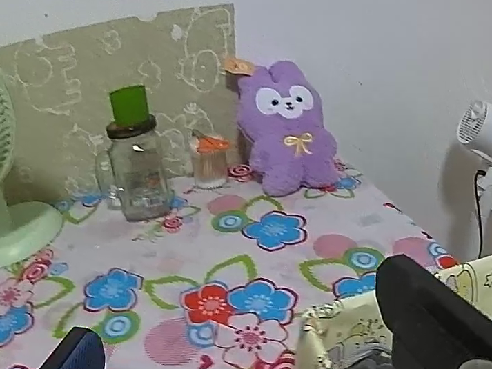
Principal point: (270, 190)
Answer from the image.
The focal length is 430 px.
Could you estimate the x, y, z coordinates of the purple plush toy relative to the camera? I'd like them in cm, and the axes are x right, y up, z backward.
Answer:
[0.1, 16.1, -62.4]
